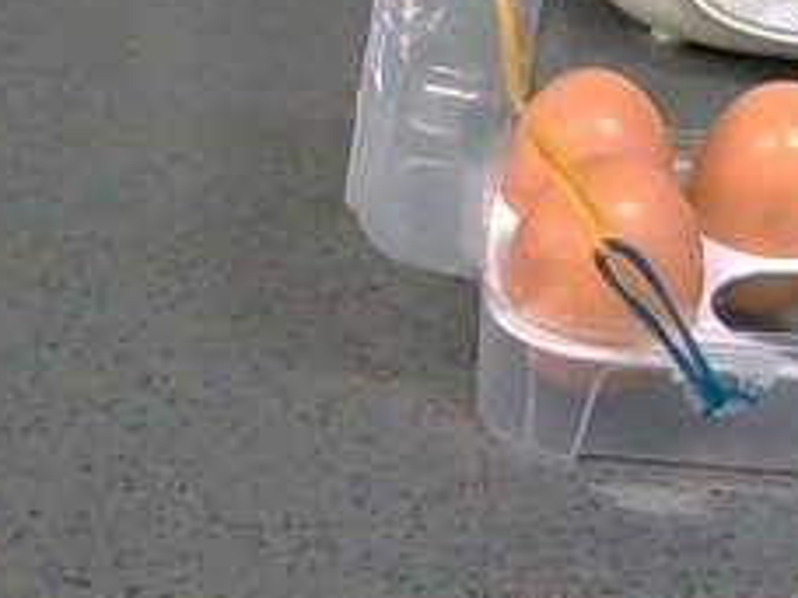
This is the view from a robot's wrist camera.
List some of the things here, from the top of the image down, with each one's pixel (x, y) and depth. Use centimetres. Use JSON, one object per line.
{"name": "brown egg", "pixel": [593, 110], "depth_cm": 33.0}
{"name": "brown egg", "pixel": [551, 271], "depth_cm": 29.7}

